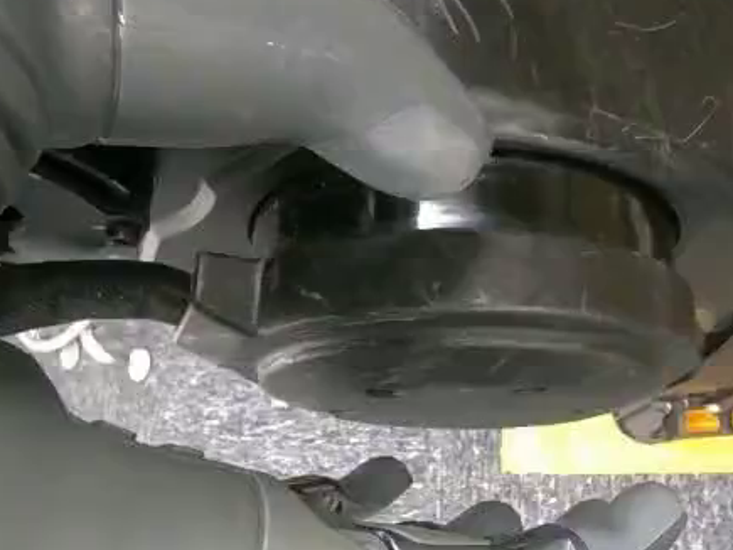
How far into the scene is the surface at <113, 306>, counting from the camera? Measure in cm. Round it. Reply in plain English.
The surface at <113, 306> appears at a camera distance of 16cm.
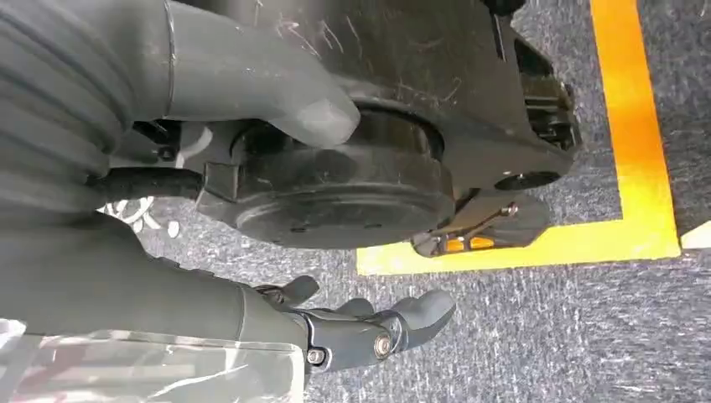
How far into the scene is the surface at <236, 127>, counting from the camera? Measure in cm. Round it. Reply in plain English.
The surface at <236, 127> appears at a camera distance of 16cm.
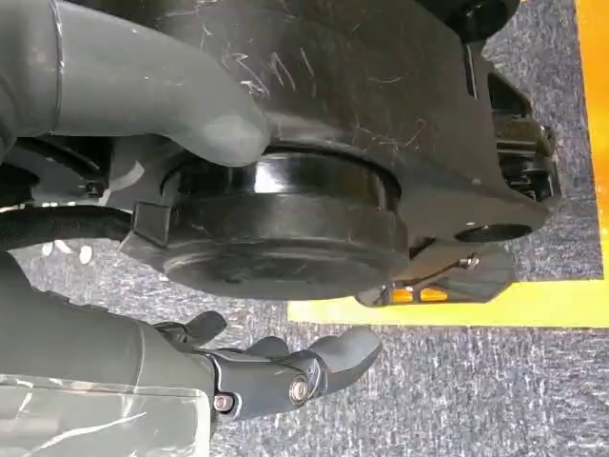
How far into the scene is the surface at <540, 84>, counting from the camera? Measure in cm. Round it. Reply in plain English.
The surface at <540, 84> appears at a camera distance of 53cm.
